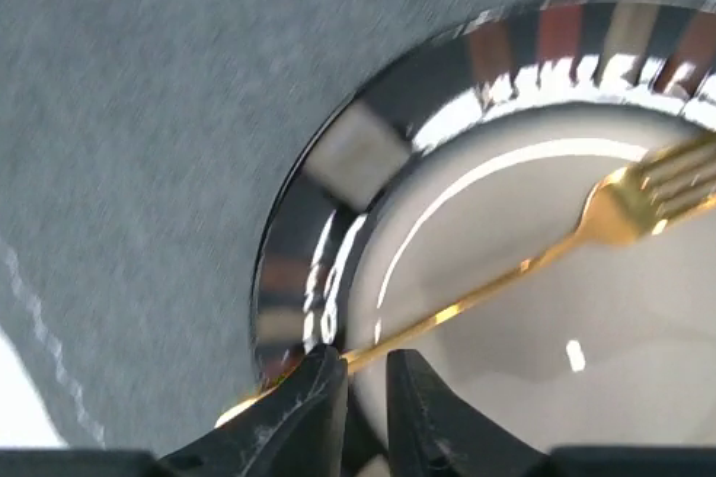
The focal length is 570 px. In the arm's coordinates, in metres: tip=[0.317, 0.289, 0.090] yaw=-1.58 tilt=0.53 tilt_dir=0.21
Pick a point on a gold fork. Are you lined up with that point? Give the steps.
Gold fork: pixel (686, 181)
Where the gripper would land: (388, 280)
Error right in the picture ≈ 0.095 m
Error up in the picture ≈ 0.038 m
Picture right, in the arm's axes = (cos(yaw), sin(yaw)) = (cos(-1.58), sin(-1.58)) = (-0.009, -1.000)
Picture up, in the arm's axes = (-sin(yaw), cos(yaw)) = (1.000, -0.009)
Move = error right × picture right + error up × picture up = 0.095 × (-0.009, -1.000) + 0.038 × (1.000, -0.009) = (0.037, -0.095) m
New position = tip + move = (0.317, 0.289) + (0.037, -0.095) = (0.354, 0.194) m
Length of the move = √(0.037² + (-0.095)²) = 0.102 m
Lined up (within 0.02 m)? 0.102 ≥ 0.02, so no
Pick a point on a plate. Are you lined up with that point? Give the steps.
Plate: pixel (691, 335)
Where the gripper would land: (388, 280)
Error right in the picture ≈ 0.106 m
Error up in the picture ≈ -0.016 m
Picture right, in the arm's axes = (cos(yaw), sin(yaw)) = (cos(-1.58), sin(-1.58)) = (-0.009, -1.000)
Picture up, in the arm's axes = (-sin(yaw), cos(yaw)) = (1.000, -0.009)
Move = error right × picture right + error up × picture up = 0.106 × (-0.009, -1.000) + (-0.016) × (1.000, -0.009) = (-0.017, -0.106) m
New position = tip + move = (0.317, 0.289) + (-0.017, -0.106) = (0.300, 0.183) m
Length of the move = √((-0.017)² + (-0.106)²) = 0.107 m
Lined up (within 0.02 m)? 0.107 ≥ 0.02, so no
